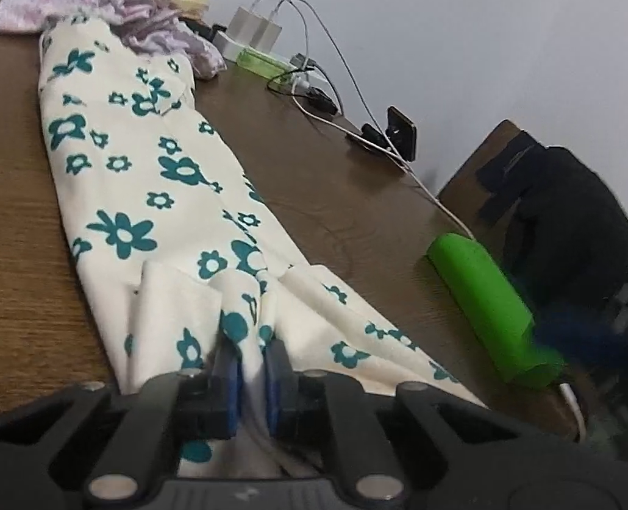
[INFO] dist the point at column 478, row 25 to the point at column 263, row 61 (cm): 64.5
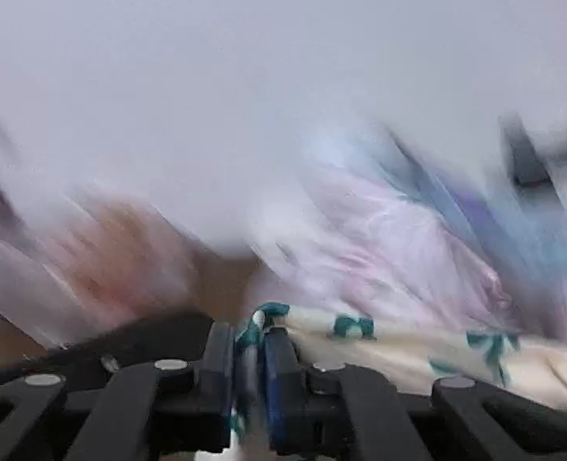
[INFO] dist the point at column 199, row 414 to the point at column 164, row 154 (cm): 60.9
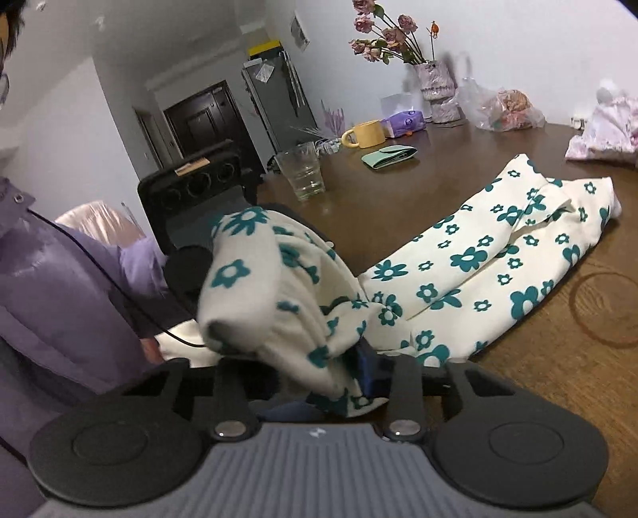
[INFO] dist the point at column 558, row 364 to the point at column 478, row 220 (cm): 14.8
